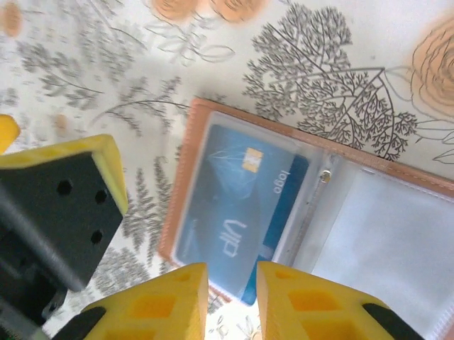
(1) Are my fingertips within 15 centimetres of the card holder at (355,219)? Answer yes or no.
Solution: yes
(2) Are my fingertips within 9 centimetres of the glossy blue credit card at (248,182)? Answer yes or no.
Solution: yes
